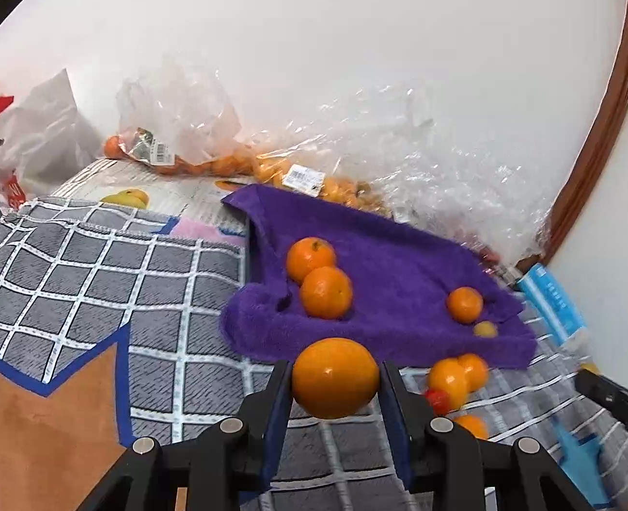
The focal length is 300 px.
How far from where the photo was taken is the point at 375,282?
304mm

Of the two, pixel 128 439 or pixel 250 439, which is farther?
pixel 128 439

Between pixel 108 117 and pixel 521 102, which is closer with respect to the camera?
pixel 108 117

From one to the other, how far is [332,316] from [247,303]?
0.071 metres

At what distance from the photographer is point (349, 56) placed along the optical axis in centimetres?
41.9

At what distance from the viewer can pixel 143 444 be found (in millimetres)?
59

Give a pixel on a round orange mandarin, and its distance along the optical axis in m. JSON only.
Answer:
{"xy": [336, 377], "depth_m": 0.098}

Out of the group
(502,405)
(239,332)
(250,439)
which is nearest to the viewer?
(250,439)

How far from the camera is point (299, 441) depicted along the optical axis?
0.139 metres

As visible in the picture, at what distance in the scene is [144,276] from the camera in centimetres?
20.3

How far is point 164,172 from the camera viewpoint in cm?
35.6

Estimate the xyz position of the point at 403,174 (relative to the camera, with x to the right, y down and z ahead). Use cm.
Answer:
(14.1, -13.2, 45.2)

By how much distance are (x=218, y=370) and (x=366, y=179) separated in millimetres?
378

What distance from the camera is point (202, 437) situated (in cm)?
6.4

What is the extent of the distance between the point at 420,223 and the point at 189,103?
374 millimetres

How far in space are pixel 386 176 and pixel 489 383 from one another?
0.339 meters

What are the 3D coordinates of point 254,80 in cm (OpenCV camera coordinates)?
(-10.2, -29.3, 42.8)

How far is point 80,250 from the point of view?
19.6 cm
